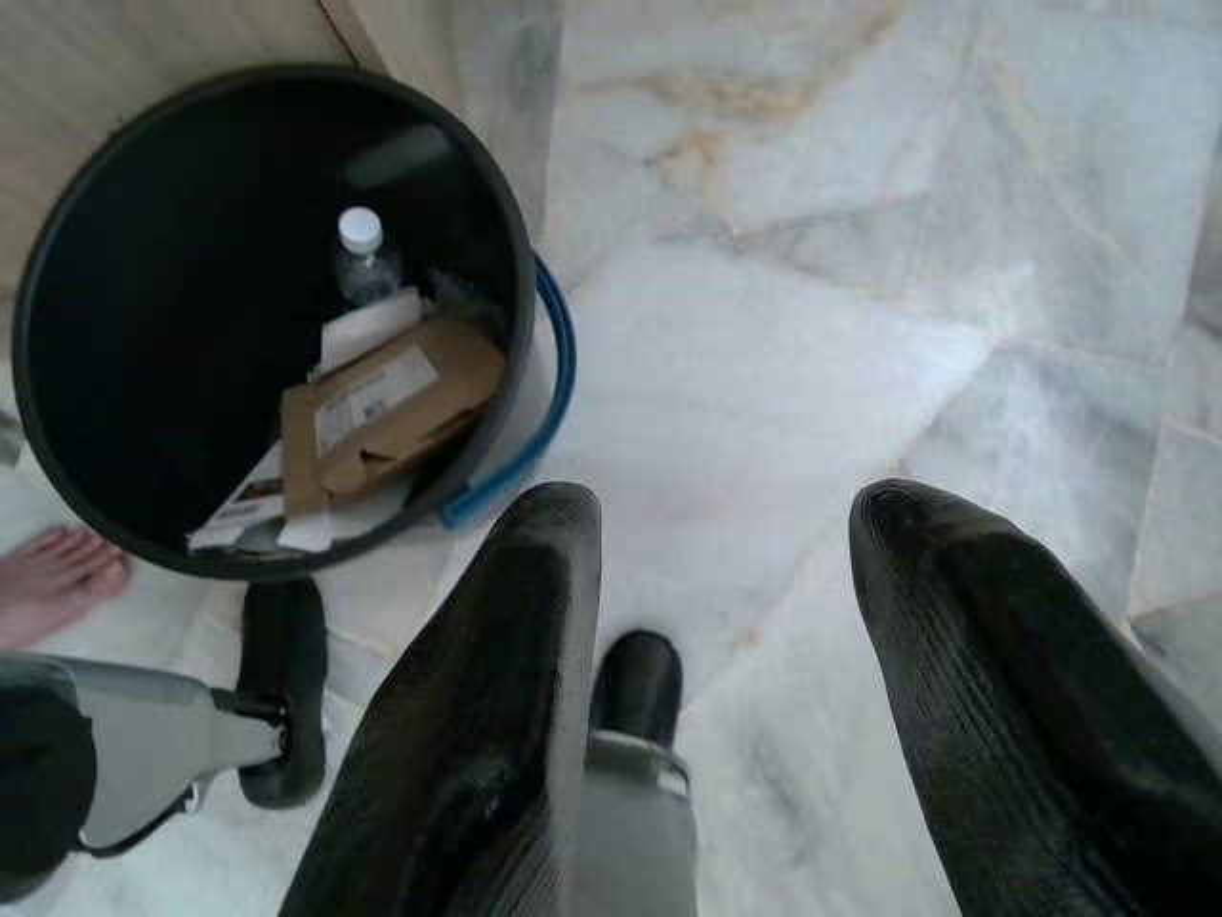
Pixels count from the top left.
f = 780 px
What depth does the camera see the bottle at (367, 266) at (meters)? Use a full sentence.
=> The bottle at (367, 266) appears at a camera distance of 0.536 meters.
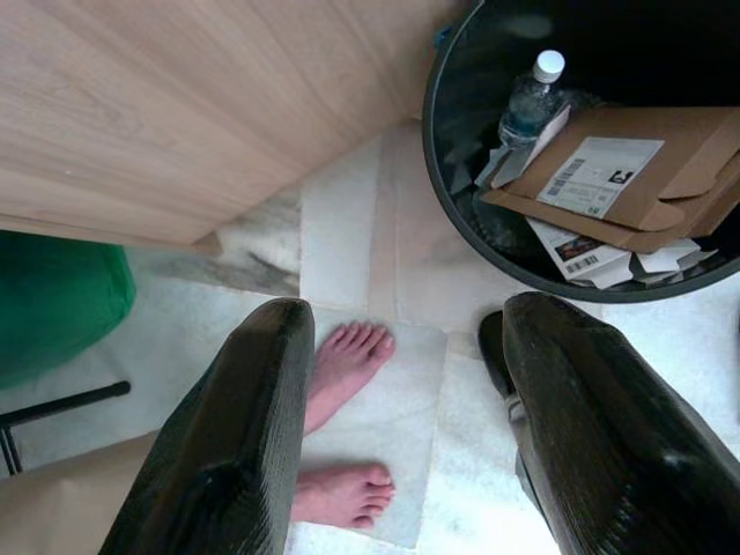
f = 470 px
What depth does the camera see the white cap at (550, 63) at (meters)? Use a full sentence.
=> The white cap at (550, 63) appears at a camera distance of 0.449 meters.
